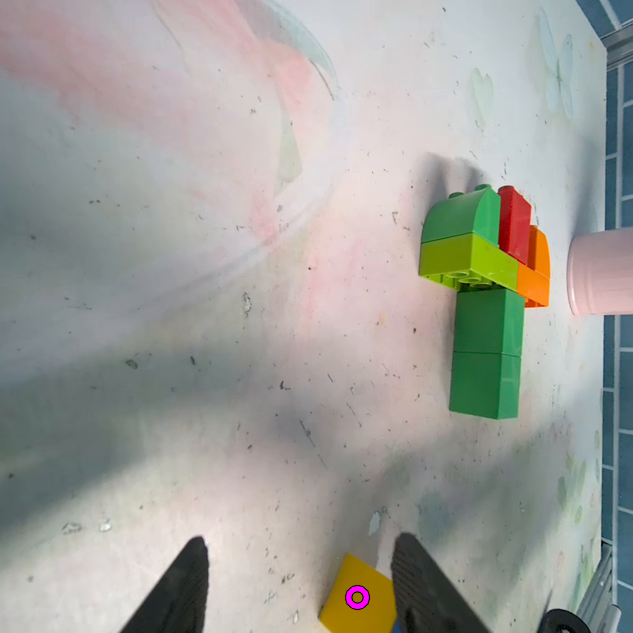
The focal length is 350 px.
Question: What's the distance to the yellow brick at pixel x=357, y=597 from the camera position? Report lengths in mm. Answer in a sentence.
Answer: I'd say 166 mm.

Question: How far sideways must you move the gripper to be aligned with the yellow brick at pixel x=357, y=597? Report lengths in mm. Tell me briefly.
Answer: Best guess: 27 mm to the right.

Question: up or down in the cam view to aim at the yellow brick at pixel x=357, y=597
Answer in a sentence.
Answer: Shift down, then it points at the yellow brick at pixel x=357, y=597.

